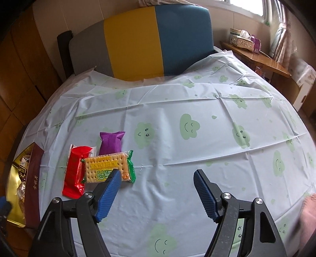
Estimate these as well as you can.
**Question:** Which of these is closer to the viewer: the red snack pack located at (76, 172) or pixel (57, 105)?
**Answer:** the red snack pack located at (76, 172)

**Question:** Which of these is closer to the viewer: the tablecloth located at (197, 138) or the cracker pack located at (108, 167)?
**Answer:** the cracker pack

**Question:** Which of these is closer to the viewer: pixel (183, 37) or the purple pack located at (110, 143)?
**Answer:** the purple pack located at (110, 143)

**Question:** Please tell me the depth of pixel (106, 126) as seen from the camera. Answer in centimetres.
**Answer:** 28.5 cm

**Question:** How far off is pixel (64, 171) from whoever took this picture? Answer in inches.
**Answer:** 8.7 in

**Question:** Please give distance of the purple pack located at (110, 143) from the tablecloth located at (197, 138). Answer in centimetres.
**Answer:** 17.0 cm

